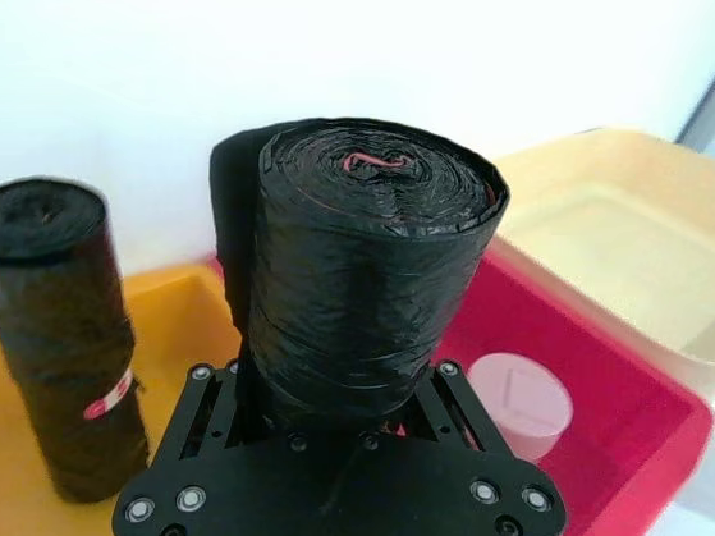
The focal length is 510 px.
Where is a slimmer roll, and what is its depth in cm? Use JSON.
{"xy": [31, 244], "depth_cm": 15.5}
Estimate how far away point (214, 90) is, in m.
0.241
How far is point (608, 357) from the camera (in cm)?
30.2
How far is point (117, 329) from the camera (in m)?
0.195
